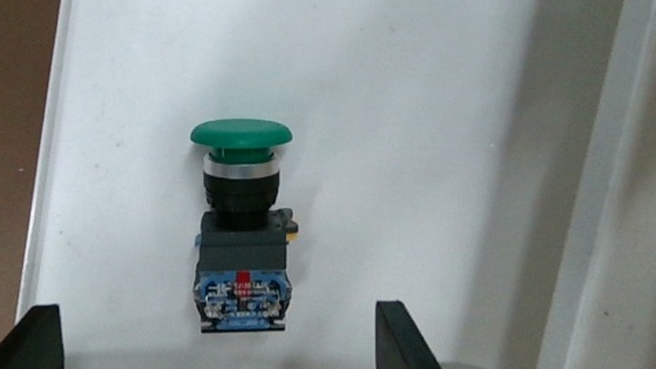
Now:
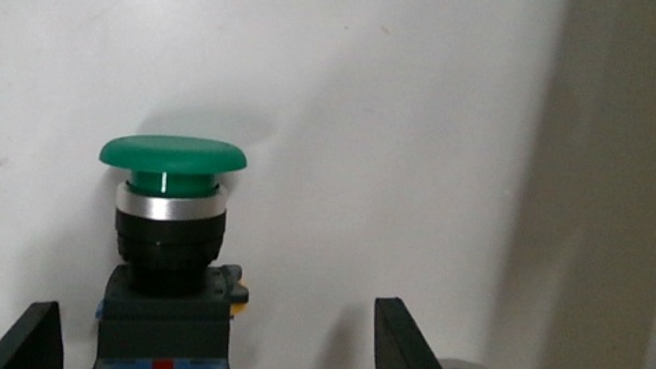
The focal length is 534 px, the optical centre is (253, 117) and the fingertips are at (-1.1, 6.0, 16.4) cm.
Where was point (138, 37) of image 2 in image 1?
[208, 47]
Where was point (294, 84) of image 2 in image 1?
[325, 74]
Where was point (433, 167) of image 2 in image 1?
[433, 129]
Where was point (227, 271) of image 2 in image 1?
[282, 213]
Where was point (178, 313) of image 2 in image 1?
[251, 240]
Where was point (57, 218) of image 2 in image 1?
[160, 179]
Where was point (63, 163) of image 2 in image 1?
[162, 140]
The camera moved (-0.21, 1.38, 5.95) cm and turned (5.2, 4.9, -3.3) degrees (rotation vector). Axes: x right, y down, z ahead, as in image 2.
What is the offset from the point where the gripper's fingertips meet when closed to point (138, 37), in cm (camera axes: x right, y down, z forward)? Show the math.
Same point in image 1: (208, 47)
Lens distortion: small
With the camera's turn undone = (208, 47) rotated by (-5.2, -4.9, 3.3) degrees = (165, 92)
Parallax in y = 92 − 37 = 55 px
Pixels from centre = 92 − 117 = -25 px
Depth = (focal length × move down − pixels from centre × move ahead) / parallax = (534 × 1.38 − (-25) × 5.95) / 55 = (736.92 − (-148.75)) / 55 = 885.67 / 55 = 16.1 cm
Right of the camera = (x − centre x) × depth / focal length = (138 − 253) × 16.1 / 534 = -3.5 cm
Down from the camera = (y − centre y) × depth / focal length = (37 − 117) × 16.1 / 534 = -2.4 cm
From the fingertips = (right, down, depth) − fingertips = (-3.5, -2.4, 16.1) − (-1.1, 6.0, 16.4) = (-2.4, -8.4, -0.3) cm
Is that point where the fingertips would close? no
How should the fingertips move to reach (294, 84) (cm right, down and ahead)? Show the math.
Same point in image 1: (325, 74)
Lens distortion: small
With the camera's turn undone = (325, 74) rotated by (-5.2, -4.9, 3.3) degrees = (280, 126)
Parallax in y = 126 − 84 = 42 px
Pixels from centre = 126 − 117 = 9 px
Depth = (focal length × move down − pixels from centre × move ahead) / parallax = (534 × 1.38 − 9 × 5.95) / 42 = (736.92 − 53.55) / 42 = 683.37 / 42 = 16.3 cm
Right of the camera = (x − centre x) × depth / focal length = (294 − 253) × 16.3 / 534 = 1.3 cm
Down from the camera = (y − centre y) × depth / focal length = (84 − 117) × 16.3 / 534 = -1.0 cm
From the fingertips = (right, down, depth) − fingertips = (1.3, -1.0, 16.3) − (-1.1, 6.0, 16.4) = (2.4, -7.0, -0.1) cm
Is that point where the fingertips would close? no
